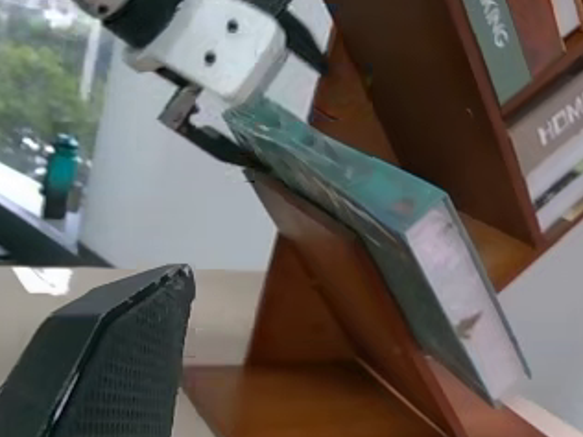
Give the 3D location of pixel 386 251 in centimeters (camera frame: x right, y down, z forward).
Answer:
(5.6, 2.0, 42.6)

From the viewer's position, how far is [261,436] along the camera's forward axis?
1.720ft

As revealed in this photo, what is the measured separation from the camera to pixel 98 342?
0.08 metres

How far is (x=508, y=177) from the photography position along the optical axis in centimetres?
47.1

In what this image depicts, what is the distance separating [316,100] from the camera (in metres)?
0.54

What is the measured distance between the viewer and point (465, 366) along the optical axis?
0.47 meters

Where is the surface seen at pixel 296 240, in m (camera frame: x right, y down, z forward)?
(0.004, 0.017, 0.564)

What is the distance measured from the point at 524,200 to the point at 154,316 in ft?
1.42

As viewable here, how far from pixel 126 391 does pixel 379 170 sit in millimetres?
331

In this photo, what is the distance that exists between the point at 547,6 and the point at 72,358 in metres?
0.42

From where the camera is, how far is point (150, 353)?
87 mm

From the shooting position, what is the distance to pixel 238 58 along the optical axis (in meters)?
0.39

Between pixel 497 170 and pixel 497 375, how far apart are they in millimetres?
136

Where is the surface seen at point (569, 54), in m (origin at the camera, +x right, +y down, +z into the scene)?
(0.176, -0.104, 0.443)

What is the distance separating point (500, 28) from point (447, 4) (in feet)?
0.14

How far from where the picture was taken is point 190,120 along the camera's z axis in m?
0.46

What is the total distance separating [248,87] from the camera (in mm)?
392
